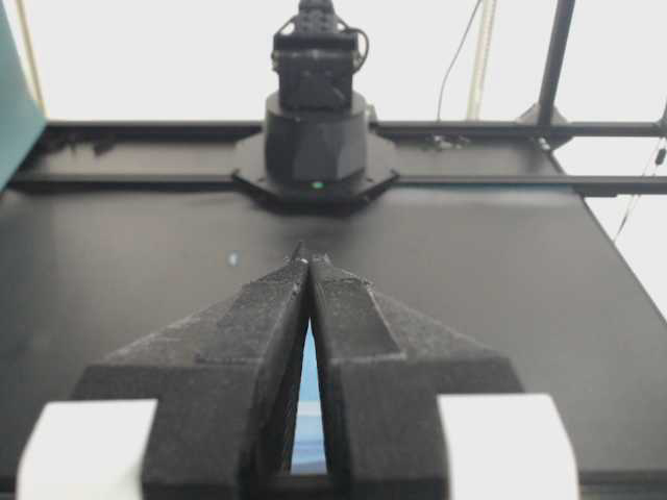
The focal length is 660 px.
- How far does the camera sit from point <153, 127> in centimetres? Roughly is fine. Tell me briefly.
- The picture puts point <153, 127> at a depth of 84 centimetres.
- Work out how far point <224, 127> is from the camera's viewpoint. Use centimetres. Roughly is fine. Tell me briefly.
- The distance between the lens and point <224, 127> is 85 centimetres.
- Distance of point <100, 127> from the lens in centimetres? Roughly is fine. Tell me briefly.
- Point <100, 127> is at a depth of 84 centimetres.
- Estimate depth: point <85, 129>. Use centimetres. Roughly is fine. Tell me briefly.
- The depth of point <85, 129> is 84 centimetres.
